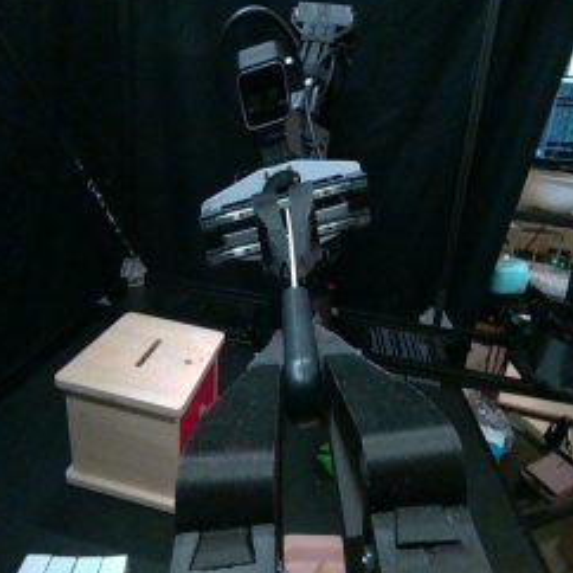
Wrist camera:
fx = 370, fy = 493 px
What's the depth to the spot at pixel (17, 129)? The depth is 21.6 in.
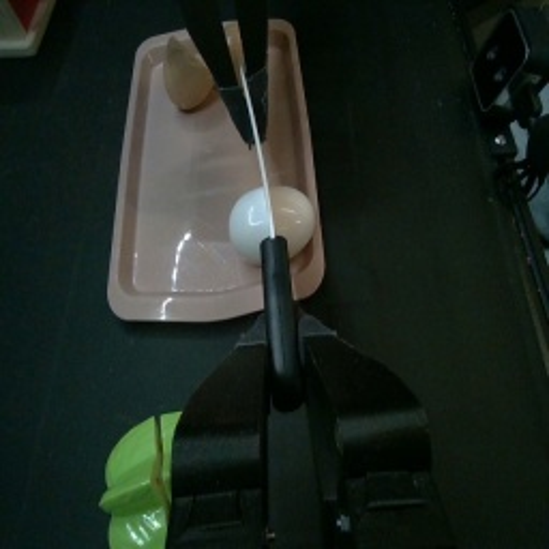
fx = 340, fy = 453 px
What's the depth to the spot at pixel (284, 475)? The depth is 7.3 in.
